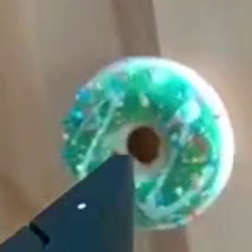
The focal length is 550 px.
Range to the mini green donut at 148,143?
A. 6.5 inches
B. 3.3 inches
A
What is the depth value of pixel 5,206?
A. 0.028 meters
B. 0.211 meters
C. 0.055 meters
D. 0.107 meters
B
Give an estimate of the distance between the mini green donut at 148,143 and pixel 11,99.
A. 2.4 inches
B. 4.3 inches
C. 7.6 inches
A
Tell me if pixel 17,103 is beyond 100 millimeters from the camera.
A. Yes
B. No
A
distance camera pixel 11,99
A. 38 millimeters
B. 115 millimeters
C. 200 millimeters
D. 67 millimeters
C
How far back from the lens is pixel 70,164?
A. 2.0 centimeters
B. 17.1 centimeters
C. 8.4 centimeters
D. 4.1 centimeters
B
